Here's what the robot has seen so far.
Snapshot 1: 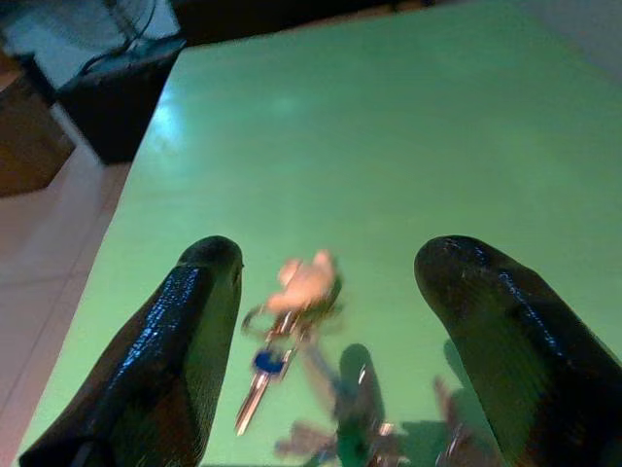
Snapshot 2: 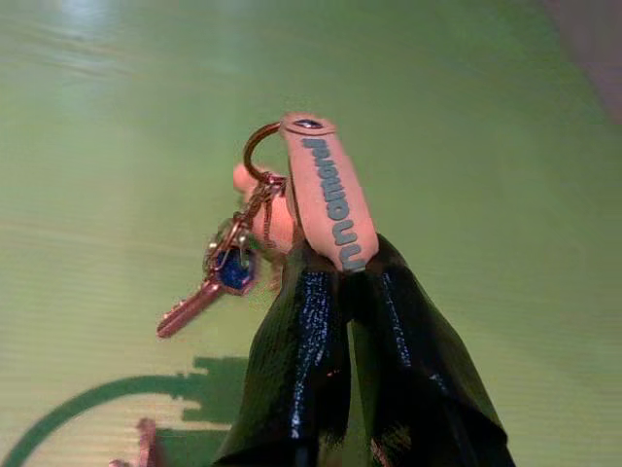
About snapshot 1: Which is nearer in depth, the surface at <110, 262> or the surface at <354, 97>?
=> the surface at <110, 262>
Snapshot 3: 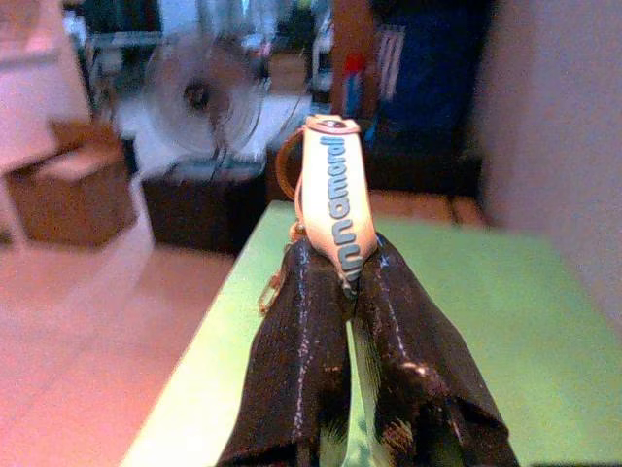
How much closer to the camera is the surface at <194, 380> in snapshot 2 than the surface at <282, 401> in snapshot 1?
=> 0.061 meters
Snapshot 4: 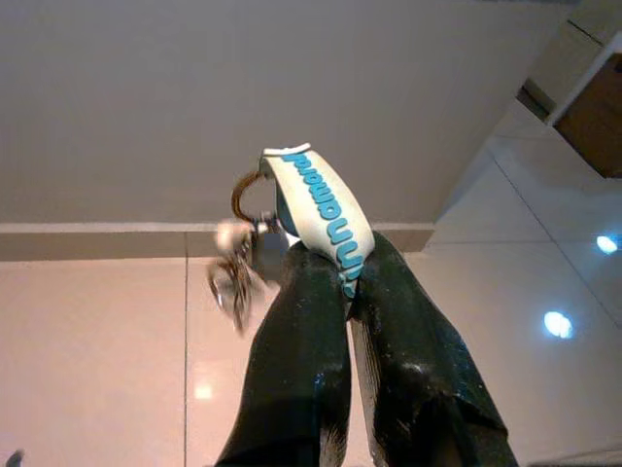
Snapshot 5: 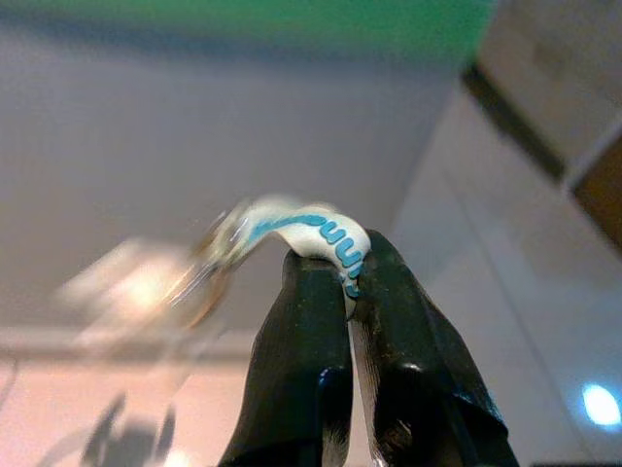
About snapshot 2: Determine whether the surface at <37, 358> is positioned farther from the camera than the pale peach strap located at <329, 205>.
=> yes
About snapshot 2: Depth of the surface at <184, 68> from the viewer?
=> 0.242 meters
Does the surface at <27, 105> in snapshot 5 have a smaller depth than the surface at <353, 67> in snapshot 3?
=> yes
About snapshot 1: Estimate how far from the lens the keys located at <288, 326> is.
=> 0.222 meters
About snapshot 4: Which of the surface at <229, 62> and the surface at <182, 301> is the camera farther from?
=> the surface at <182, 301>
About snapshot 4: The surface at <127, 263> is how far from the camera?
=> 0.852 meters
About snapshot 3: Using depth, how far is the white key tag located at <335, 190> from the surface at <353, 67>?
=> 1.151 meters
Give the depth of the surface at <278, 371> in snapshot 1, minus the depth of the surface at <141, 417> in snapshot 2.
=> 0.081 meters
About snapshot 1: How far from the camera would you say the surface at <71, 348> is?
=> 0.244 meters
